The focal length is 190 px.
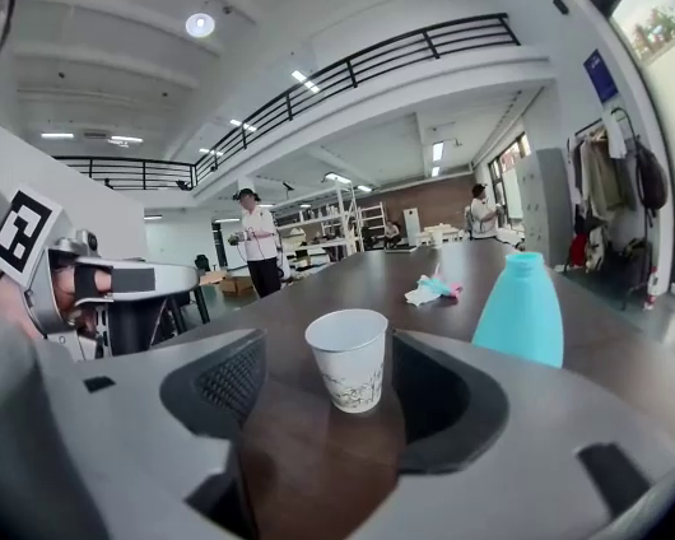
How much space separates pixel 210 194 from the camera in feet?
13.345

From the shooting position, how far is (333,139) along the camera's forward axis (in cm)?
261.7

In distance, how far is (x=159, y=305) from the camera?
122 mm

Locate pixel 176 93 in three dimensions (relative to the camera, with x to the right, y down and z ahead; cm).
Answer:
(-286.7, -301.6, 182.1)

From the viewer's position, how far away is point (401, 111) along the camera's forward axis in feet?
6.455

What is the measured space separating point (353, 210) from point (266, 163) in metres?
1.838

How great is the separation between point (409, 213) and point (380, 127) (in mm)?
3280

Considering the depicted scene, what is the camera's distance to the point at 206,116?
2.612 m

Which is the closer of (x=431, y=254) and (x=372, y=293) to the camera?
(x=372, y=293)

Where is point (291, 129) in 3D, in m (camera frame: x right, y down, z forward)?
(-0.743, -2.268, 2.533)

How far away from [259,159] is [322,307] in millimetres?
3683

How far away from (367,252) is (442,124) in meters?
3.406

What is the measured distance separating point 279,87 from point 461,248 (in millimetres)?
4012

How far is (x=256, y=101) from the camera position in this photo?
8.699 feet

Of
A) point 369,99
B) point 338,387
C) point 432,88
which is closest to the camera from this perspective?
point 338,387

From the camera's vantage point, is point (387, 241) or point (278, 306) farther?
point (387, 241)

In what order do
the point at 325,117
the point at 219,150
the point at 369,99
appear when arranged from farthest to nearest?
the point at 219,150, the point at 325,117, the point at 369,99

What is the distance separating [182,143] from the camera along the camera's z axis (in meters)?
3.065

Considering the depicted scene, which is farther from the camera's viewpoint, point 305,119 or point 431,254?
point 305,119

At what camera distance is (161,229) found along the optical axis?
3.967 metres

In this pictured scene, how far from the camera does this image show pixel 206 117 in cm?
264.1

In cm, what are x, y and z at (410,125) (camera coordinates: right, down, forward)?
(135.0, -249.7, 269.7)

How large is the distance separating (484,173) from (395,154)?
273.5 cm
